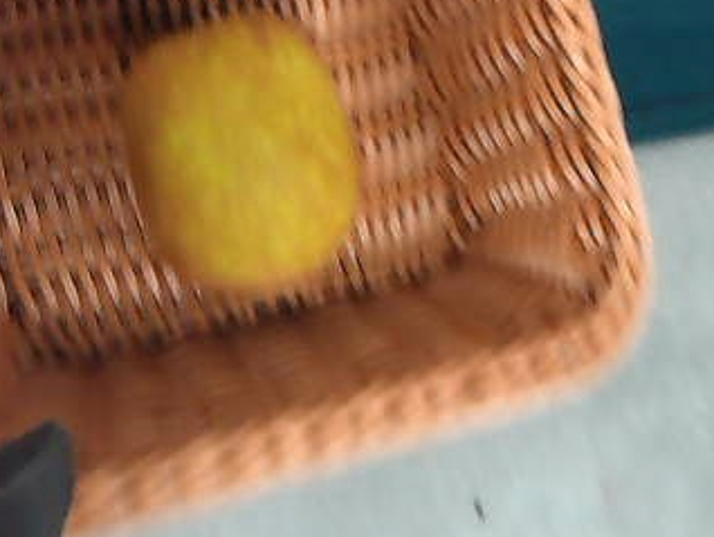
1. Next, the distance between point column 104, row 459 and the basket at column 506, row 111. Use centimetres. Digits only.
14
2. Measure the straight-line distance from point column 178, row 383 to point column 43, row 183. Use centimetres. Digits only.
7
3. Tell me which of the basket at column 506, row 111 and point column 138, row 468 sits nearer to the lens.
point column 138, row 468
